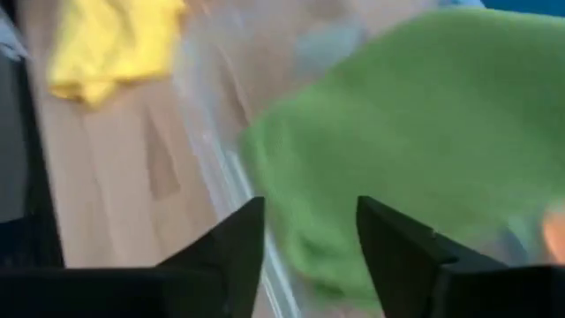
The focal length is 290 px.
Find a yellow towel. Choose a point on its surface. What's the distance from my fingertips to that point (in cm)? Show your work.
Where the fingertips would meet: pixel (315, 209), depth ~ 10.9 cm
Yellow towel: pixel (118, 34), depth ~ 34.8 cm
Forward = object depth - fingertip depth = 34.8 - 10.9 = 23.9 cm
Right of the fingertips ~ -21.7 cm
Down from the fingertips ~ -17.2 cm
Straight-line distance = sqrt(forward**2 + right**2 + down**2) = sqrt(23.9**2 + (-21.7)**2 + (-17.2)**2) = 36.6 cm
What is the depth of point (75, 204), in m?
0.308
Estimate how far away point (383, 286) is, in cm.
8.4
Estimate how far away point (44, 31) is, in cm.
37.6
